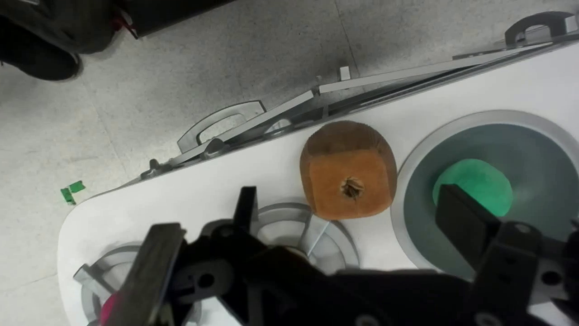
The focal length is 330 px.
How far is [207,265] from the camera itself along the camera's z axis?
0.366 feet

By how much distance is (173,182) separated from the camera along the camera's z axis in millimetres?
328

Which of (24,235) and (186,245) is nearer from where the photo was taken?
(186,245)

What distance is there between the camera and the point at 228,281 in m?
0.116

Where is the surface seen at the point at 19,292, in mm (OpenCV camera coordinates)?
(-801, 380, 985)

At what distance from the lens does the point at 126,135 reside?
813mm

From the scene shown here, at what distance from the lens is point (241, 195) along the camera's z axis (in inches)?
5.64

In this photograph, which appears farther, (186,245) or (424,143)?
(424,143)

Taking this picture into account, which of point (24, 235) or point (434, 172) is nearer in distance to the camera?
point (434, 172)

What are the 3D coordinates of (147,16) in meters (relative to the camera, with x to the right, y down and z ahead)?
(-0.297, -0.308, 0.696)

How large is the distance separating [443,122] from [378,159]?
7.9 centimetres

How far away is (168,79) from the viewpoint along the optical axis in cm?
75.8

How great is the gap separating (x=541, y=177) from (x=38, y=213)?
110.6 centimetres

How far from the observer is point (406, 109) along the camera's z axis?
0.945ft

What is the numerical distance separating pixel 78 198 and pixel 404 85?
0.875 m

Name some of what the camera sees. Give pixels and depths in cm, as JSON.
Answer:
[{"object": "green ball", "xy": [479, 185], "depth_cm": 28.2}]

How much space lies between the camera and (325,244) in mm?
303

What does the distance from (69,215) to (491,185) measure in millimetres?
413
